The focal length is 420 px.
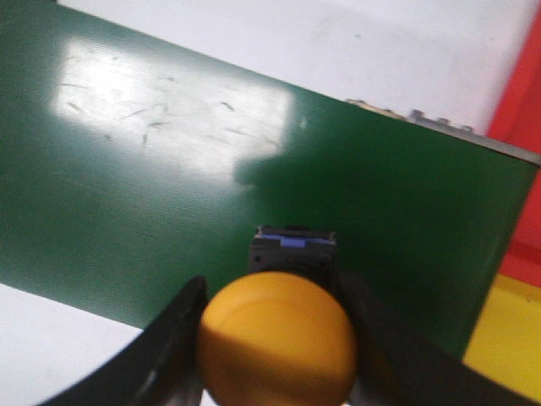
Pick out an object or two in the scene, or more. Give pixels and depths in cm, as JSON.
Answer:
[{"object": "yellow button", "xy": [278, 342], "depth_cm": 8.6}, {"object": "red tray", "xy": [524, 127], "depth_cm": 28.3}, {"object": "yellow tray", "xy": [507, 339], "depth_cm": 29.0}]

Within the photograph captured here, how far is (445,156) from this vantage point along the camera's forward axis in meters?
0.22

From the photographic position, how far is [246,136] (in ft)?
0.71

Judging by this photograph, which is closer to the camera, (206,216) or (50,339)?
(206,216)

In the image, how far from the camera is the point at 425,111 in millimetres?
285

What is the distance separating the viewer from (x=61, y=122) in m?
0.22

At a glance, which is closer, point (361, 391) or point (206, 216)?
point (361, 391)

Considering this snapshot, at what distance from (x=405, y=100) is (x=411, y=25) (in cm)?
5.0

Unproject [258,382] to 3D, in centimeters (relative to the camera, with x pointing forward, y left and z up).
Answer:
(8.6, 0.2, -3.9)

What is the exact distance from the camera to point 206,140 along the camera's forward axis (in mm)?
218

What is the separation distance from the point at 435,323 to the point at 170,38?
241 millimetres

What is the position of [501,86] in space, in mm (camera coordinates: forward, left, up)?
(285, -158, 72)

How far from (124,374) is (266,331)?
0.03 meters

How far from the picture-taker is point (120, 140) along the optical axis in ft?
0.72

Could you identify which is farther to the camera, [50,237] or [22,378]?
[22,378]

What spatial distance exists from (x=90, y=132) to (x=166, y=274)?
0.277ft

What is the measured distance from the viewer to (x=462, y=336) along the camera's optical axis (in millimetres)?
224

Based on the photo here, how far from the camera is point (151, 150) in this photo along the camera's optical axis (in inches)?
8.61
